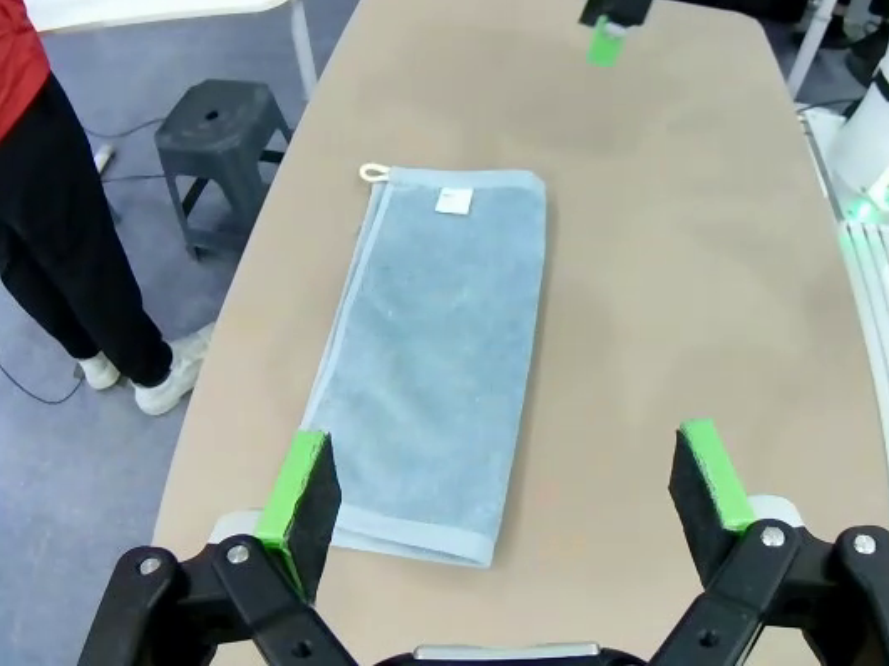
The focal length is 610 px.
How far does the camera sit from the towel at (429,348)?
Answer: 19.4 in
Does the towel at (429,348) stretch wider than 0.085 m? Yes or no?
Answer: yes
